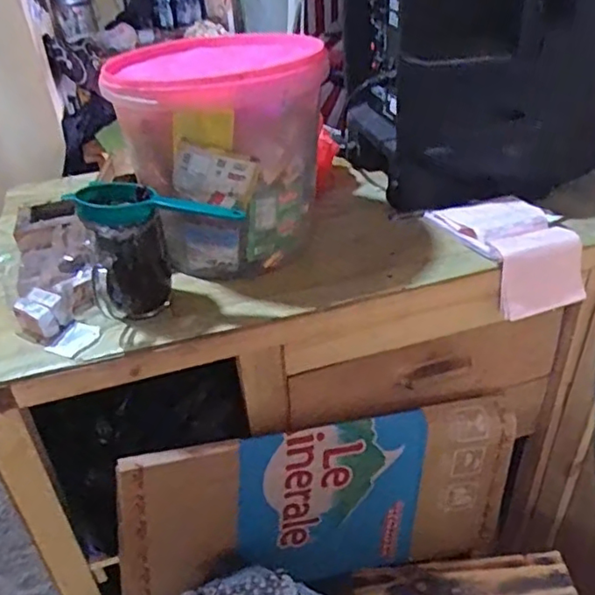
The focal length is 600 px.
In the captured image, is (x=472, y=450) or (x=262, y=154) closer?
(x=262, y=154)

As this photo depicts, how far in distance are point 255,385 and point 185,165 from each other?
0.26 meters

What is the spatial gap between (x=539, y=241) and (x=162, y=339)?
1.493ft

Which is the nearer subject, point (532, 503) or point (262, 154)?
point (262, 154)

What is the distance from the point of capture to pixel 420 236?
774 mm

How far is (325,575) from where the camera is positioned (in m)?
0.81

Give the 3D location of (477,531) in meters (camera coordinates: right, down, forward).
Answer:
(0.259, 0.337, 0.862)

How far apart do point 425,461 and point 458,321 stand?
0.21 meters

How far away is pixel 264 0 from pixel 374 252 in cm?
86.5

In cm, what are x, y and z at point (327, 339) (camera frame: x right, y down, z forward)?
(3.5, 4.8, 69.6)

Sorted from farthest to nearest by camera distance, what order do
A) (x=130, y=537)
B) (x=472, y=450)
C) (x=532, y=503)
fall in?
(x=532, y=503), (x=472, y=450), (x=130, y=537)

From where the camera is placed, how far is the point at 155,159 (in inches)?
25.47

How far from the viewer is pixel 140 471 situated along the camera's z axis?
0.66m

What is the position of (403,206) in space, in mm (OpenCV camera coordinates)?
(150, -129, 842)

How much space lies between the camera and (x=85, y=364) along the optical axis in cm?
62.4

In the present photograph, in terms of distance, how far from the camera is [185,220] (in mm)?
663

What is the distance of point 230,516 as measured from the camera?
76.4 centimetres

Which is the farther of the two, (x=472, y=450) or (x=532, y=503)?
(x=532, y=503)

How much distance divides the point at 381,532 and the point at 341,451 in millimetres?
159

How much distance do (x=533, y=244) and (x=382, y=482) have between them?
0.36 meters

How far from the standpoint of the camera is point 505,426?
805mm

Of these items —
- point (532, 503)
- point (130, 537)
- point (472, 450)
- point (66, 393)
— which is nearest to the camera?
point (66, 393)

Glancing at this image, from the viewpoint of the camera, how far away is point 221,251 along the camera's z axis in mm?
702
